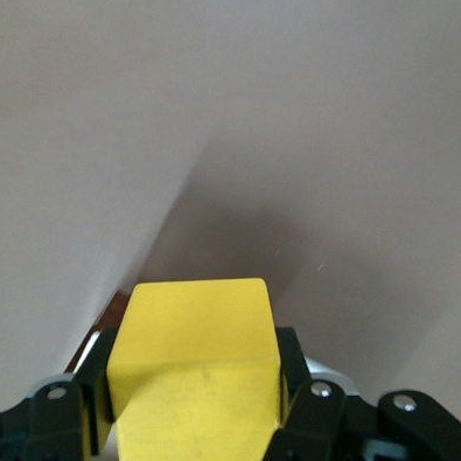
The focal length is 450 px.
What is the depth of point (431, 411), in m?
0.100
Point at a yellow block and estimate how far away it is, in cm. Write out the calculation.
Pixel: (194, 367)
Endpoints: (107, 369), (279, 369)
Size in pixels = 279 - 107 = 172 px
Real size ~ 4.8 cm
Distance = focal length * real size / size in pixels = 450 * 4.8 / 172 = 12.6 cm
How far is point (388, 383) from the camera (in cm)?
57.4
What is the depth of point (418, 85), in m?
0.480
